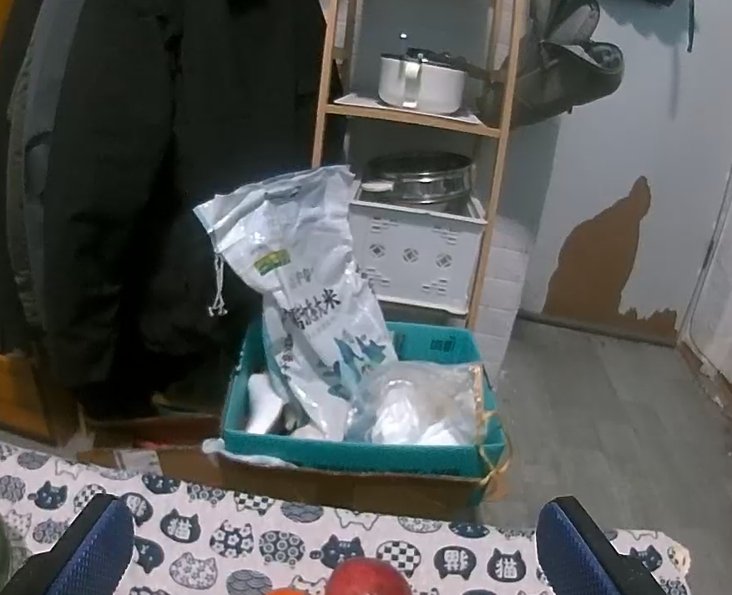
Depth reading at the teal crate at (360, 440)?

628 mm

